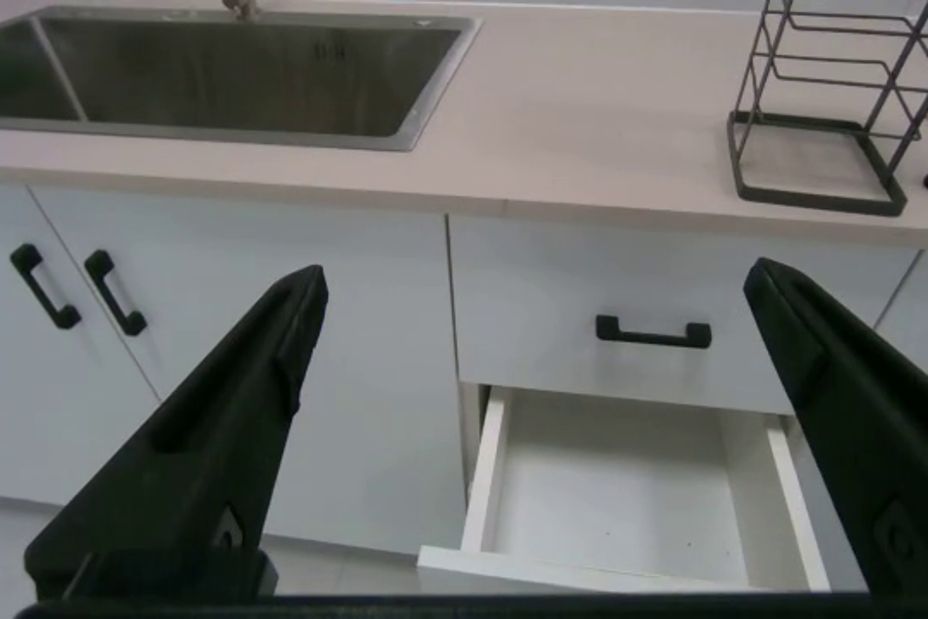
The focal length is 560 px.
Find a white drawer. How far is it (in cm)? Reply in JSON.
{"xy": [636, 497], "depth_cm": 67.3}
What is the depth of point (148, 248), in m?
0.51
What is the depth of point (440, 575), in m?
0.46
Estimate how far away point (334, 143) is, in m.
0.48
